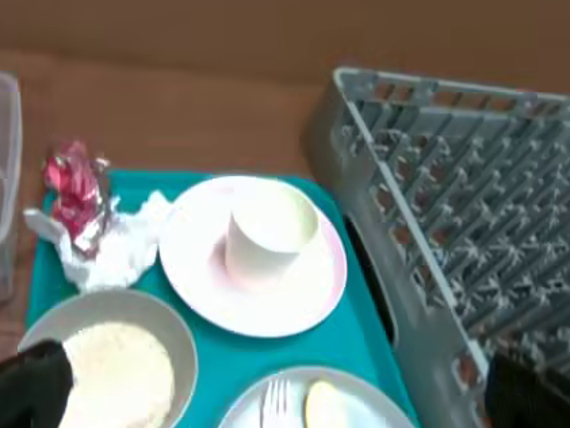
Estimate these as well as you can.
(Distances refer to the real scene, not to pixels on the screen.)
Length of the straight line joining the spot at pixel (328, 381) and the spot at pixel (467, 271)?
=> 8.9 in
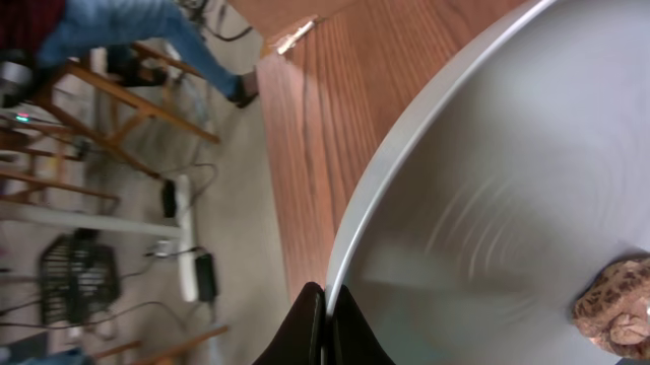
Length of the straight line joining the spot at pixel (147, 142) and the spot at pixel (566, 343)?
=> 96.8 in
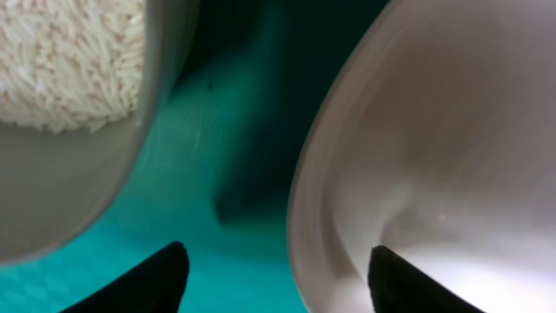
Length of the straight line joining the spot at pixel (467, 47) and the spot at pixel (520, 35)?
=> 0.5 in
